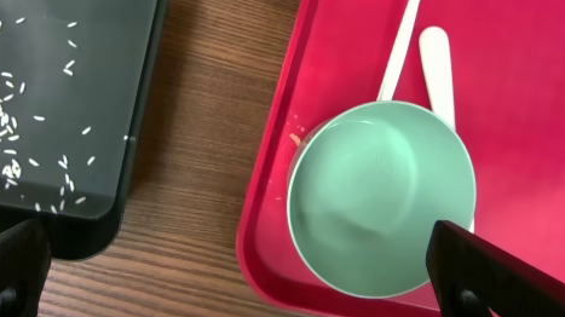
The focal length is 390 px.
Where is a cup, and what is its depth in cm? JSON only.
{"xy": [381, 177], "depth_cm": 27.7}
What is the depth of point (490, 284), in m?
0.072
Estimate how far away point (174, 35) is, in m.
0.260
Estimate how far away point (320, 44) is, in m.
0.272
